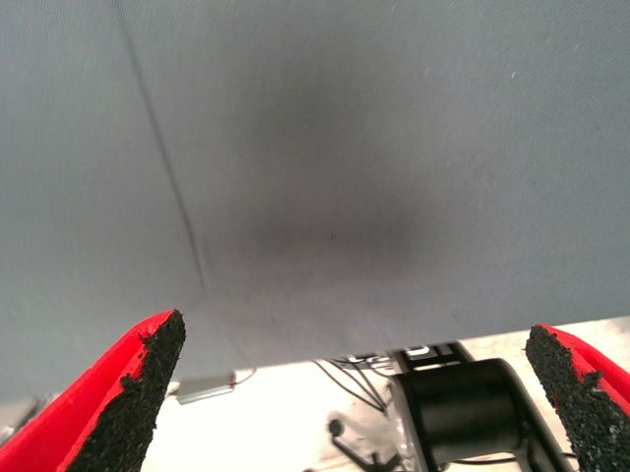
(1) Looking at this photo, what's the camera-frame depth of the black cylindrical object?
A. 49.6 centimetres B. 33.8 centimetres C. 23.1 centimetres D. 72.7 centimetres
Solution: A
